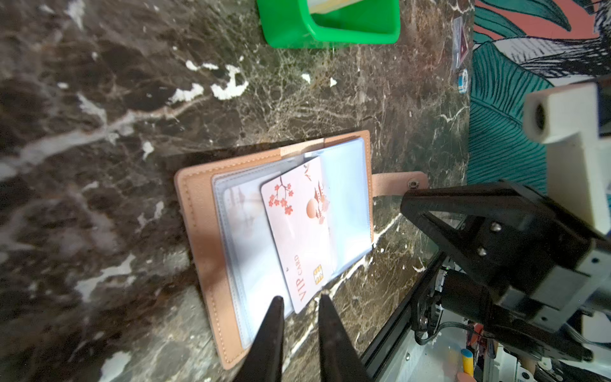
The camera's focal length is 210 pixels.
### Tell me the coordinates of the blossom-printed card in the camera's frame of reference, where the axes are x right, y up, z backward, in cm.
(-0.1, -1.1, -13.6)

